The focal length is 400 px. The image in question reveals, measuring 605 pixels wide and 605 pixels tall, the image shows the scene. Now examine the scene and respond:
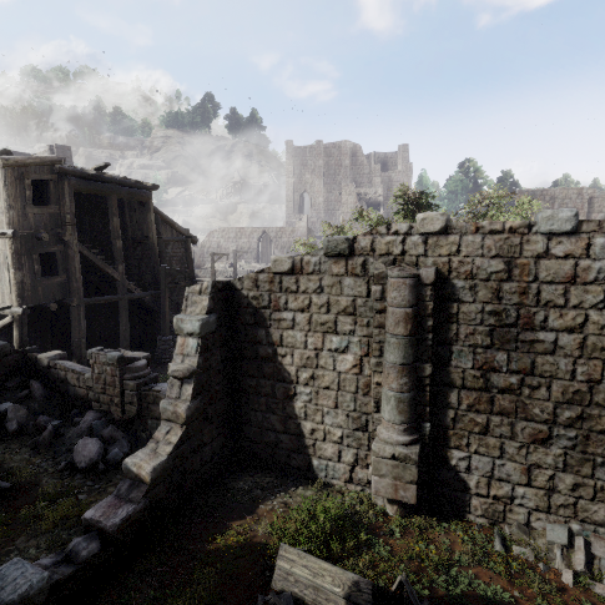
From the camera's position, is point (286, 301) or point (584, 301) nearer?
point (584, 301)

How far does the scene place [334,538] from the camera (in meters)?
7.80

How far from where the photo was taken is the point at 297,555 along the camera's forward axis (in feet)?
23.5

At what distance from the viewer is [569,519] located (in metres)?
8.10

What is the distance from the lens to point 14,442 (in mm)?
12127

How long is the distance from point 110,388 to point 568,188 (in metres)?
45.1

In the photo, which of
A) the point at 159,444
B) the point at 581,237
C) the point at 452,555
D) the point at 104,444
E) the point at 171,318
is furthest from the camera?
the point at 171,318

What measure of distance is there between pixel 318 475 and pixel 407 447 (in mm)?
2960

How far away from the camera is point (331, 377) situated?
32.6 ft

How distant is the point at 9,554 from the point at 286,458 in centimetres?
611

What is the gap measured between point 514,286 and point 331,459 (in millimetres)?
6043

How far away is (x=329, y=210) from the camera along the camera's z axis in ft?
218

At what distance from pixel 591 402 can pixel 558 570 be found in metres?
3.22

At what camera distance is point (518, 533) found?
27.5 ft

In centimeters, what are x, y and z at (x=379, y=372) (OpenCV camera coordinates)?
(177, 159, 909)

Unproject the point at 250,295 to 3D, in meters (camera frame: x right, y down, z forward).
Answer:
(-1.38, -0.20, 10.57)

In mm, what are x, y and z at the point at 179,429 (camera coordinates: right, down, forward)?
(-2874, 2968, 9380)

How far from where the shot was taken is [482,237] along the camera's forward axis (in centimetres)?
811

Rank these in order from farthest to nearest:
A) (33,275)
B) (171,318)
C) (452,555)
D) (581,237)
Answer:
(171,318) > (33,275) > (452,555) > (581,237)

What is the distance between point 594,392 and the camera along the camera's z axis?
7.65 meters

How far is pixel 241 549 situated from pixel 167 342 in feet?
45.0

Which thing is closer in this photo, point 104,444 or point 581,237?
point 581,237

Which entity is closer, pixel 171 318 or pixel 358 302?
pixel 358 302
